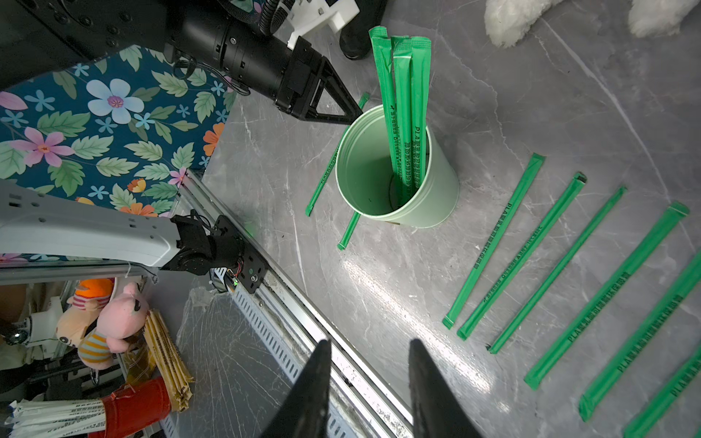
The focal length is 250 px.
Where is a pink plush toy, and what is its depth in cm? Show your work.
Pixel: (122, 315)
Edge pixels: (99, 316), (128, 336)
Apparent span = sqrt((128 - 99)^2 + (336 - 316)^2) = 35 px
Real span: about 8.7 cm
Distance from the camera = focal length * real span / apparent span = 250 * 8.7 / 35 = 62.1 cm
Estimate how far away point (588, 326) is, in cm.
26.7
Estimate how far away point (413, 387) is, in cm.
8.3
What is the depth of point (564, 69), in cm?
30.4
